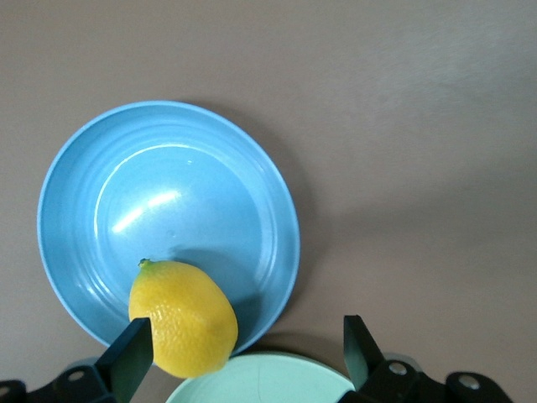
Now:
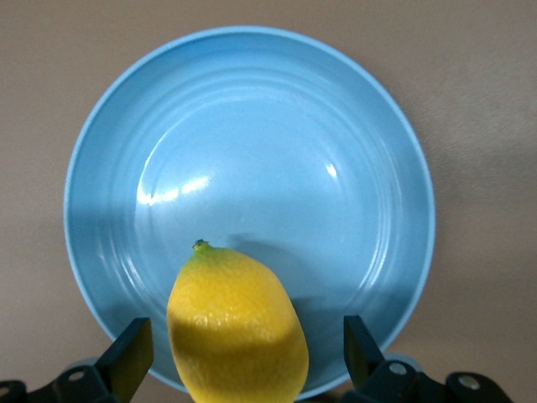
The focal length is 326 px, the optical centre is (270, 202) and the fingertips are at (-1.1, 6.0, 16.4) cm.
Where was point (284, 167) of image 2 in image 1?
[195, 193]
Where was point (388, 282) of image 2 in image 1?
[277, 265]
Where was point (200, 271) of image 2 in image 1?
[143, 281]
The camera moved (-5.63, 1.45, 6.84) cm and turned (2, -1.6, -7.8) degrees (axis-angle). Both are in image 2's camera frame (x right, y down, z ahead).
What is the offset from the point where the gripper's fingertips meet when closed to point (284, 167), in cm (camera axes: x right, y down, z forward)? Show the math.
Match in image 1: (195, 193)
Lens distortion: small
Without the rotation = (195, 193) rotated by (-2, 1.6, 7.8) degrees = (206, 195)
Disparity in x = 206 - 284 = -78 px
Pixels from centre = 206 - 270 = -64 px
Depth = (focal length · move right - pixels from centre · move ahead) / disparity = (326 · (-5.63) - (-64) · 6.84) / (-78) = (-1835.38 - (-437.76)) / (-78) = -1397.62 / (-78) = 17.9 cm
Right of the camera = (x - centre x) · depth / focal length = (284 - 270) · 17.9 / 326 = 0.8 cm
Down from the camera = (y - centre y) · depth / focal length = (167 - 202) · 17.9 / 326 = -1.9 cm
Offset = (right, down, depth) - fingertips = (0.8, -1.9, 17.9) - (-1.1, 6.0, 16.4) = (1.9, -7.9, 1.5) cm
Would the fingertips close on that exact spot? no
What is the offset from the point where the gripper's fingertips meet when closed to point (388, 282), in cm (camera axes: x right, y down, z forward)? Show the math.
Match in image 1: (277, 265)
Lens distortion: small
Without the rotation = (277, 265) rotated by (-2, 1.6, 7.8) degrees = (277, 278)
Disparity in x = 277 - 388 = -111 px
Pixels from centre = 277 - 270 = 7 px
Depth = (focal length · move right - pixels from centre · move ahead) / disparity = (326 · (-5.63) - 7 · 6.84) / (-111) = (-1835.38 - 47.88) / (-111) = -1883.26 / (-111) = 17.0 cm
Right of the camera = (x - centre x) · depth / focal length = (388 - 270) · 17.0 / 326 = 6.2 cm
Down from the camera = (y - centre y) · depth / focal length = (282 - 202) · 17.0 / 326 = 4.2 cm
Offset = (right, down, depth) - fingertips = (6.2, 4.2, 17.0) - (-1.1, 6.0, 16.4) = (7.3, -1.8, 0.6) cm
Would the fingertips close on that exact spot? no
